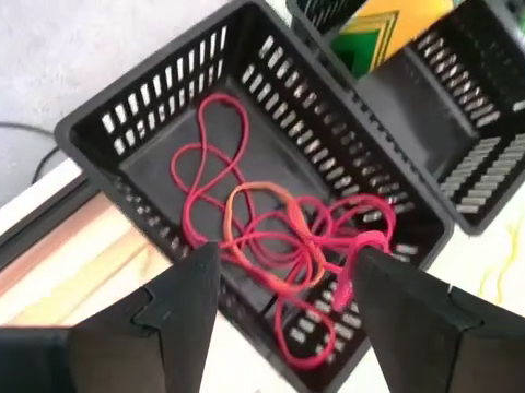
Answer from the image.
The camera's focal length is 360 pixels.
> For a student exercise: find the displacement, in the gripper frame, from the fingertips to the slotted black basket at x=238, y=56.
20 mm left / 63 mm up / 109 mm forward.
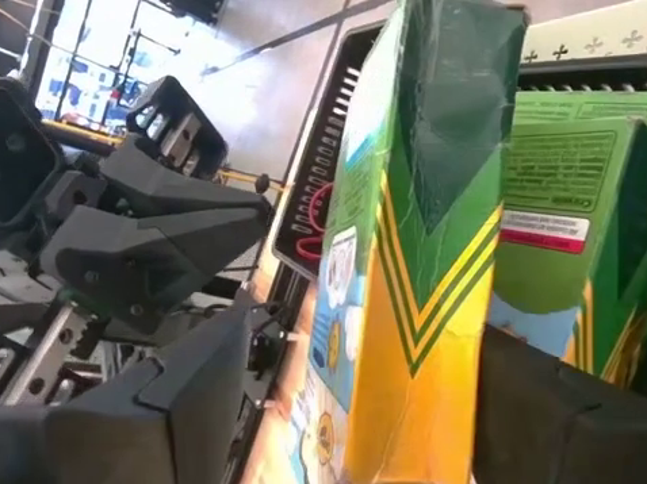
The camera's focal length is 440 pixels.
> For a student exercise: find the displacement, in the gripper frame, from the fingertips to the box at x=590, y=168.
56 mm right / 37 mm up / 6 mm forward.
